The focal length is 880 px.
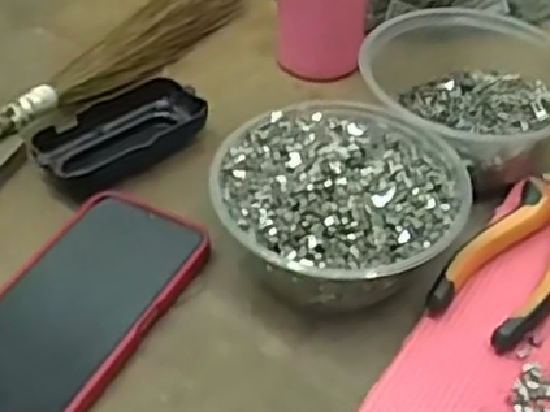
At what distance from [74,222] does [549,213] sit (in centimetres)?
26.8

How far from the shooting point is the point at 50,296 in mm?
477

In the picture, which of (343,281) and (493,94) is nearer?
(343,281)

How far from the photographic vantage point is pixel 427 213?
45.0cm

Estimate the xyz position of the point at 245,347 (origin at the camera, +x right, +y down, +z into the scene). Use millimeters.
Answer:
(-16, 74, 460)

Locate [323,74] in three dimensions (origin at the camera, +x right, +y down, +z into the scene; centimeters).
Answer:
(3.4, -9.2, 61.9)

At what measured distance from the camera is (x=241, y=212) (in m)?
0.447

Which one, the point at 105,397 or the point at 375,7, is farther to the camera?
the point at 375,7

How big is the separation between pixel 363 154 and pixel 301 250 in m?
0.066

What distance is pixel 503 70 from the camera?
59.0 cm

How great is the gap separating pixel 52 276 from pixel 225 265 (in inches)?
3.75

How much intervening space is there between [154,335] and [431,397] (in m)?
0.146

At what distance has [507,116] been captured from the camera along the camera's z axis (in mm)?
554

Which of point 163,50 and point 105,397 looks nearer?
point 105,397

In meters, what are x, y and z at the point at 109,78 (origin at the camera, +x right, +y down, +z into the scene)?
(-0.112, -0.086, 0.599)

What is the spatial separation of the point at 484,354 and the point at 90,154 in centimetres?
27.3

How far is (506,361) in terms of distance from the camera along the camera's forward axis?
43.8 centimetres

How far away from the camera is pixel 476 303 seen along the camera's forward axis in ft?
1.521

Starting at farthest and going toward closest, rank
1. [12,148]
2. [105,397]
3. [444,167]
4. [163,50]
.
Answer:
[163,50]
[12,148]
[444,167]
[105,397]

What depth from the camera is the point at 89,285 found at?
48.4 centimetres

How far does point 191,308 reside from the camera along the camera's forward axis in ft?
1.562

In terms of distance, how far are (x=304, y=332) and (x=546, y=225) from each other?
0.150 m

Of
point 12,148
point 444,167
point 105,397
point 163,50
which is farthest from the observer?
point 163,50
